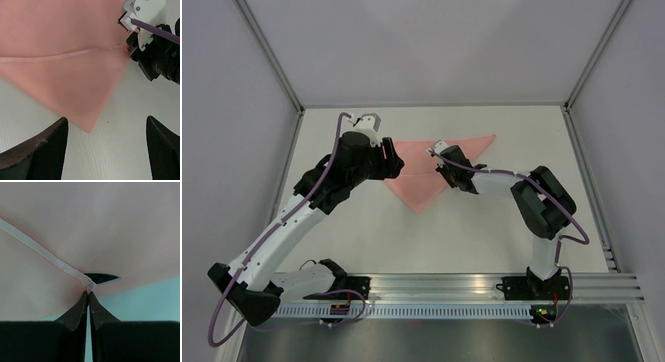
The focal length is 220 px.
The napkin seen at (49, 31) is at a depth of 430 mm.
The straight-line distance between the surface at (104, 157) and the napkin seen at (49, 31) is 269 mm.
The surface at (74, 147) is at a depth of 410 mm.
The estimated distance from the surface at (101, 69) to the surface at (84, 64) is 36 mm.
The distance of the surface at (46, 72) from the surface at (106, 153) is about 196 mm.
